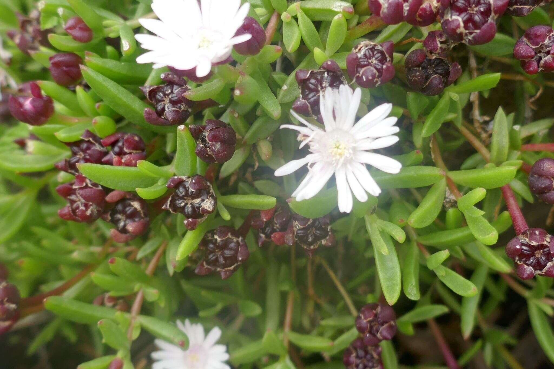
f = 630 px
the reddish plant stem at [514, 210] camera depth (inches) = 5.1
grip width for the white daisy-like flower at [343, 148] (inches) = 0.9
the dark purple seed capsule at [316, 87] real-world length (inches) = 0.5
